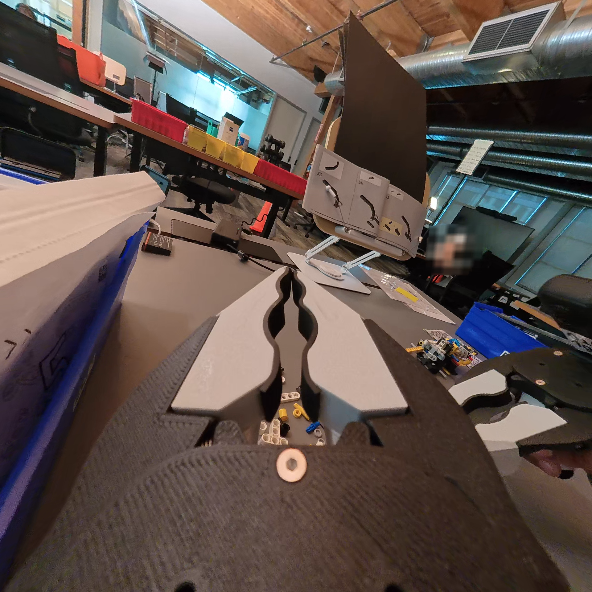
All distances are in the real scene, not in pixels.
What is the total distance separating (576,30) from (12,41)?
13.675 feet

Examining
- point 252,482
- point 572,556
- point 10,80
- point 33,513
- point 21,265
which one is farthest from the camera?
point 10,80

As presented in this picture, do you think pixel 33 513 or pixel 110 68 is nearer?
pixel 33 513

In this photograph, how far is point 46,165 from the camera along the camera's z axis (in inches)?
56.69

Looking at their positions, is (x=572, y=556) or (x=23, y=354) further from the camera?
(x=572, y=556)

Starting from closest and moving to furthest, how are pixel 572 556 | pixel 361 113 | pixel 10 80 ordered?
1. pixel 572 556
2. pixel 361 113
3. pixel 10 80

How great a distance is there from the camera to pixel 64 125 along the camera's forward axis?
1225 millimetres

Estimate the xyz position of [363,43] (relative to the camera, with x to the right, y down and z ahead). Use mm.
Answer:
(147, -548, 539)

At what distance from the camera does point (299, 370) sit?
0.304 m

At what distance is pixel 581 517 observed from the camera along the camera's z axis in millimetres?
289

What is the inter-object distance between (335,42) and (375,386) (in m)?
6.992

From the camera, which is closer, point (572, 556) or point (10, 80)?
point (572, 556)

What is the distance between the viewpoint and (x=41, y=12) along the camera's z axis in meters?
3.660

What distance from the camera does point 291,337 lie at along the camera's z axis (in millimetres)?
357

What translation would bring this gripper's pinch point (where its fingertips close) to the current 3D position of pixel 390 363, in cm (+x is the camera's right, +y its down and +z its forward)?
(2.9, 3.5, -7.5)

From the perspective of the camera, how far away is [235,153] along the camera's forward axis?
1.548 metres

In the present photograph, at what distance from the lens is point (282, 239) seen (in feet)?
12.059

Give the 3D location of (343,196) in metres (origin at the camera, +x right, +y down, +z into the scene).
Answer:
(0.098, -0.203, 0.506)

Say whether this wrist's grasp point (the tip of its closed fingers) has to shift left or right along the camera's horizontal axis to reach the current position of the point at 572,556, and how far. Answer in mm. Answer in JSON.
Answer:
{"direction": "right", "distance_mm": 266}

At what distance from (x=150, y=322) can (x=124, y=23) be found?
25.366 ft

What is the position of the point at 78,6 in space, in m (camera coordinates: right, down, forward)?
(-3.467, -4.605, 3.953)

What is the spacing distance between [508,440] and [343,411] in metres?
0.210

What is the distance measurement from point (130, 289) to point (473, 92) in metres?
5.929

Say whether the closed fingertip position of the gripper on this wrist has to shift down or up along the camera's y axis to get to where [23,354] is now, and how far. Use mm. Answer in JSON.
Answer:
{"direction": "down", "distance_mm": 36}

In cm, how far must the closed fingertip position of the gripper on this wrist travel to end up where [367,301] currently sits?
51.9

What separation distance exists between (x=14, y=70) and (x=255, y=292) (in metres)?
2.431

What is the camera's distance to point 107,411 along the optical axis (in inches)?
7.10
